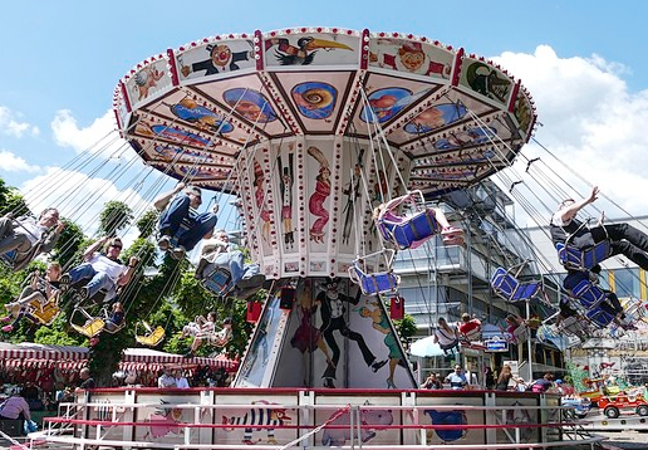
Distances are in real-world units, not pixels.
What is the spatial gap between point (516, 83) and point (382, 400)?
6979 millimetres

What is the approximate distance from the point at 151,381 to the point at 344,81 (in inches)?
903

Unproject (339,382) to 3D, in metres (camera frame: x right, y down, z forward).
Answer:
(0.33, 3.32, 14.28)

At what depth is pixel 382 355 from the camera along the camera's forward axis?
14.2m

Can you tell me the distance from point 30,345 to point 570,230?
21606 mm

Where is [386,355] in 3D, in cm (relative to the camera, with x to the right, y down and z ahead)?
(130, 272, 1423)

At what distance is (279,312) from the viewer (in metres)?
14.5

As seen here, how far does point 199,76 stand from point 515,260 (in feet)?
90.6

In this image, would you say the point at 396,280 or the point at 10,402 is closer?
the point at 396,280

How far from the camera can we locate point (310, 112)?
13.7 m

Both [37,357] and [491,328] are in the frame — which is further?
[37,357]

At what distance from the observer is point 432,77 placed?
12.3 meters

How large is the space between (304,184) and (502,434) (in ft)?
21.2

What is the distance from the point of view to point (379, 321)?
1450cm

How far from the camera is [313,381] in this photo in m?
14.2

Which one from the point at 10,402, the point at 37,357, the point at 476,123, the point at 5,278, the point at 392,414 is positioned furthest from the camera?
the point at 5,278

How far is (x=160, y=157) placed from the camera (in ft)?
56.1

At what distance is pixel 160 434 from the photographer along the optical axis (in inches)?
414

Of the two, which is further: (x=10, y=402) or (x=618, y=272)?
(x=618, y=272)

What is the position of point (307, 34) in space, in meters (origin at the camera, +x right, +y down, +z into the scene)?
(-0.28, -3.18, 11.65)

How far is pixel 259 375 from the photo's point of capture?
46.1 feet

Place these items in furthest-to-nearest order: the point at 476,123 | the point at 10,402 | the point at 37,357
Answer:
the point at 37,357, the point at 10,402, the point at 476,123

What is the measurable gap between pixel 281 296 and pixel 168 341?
23.3 metres
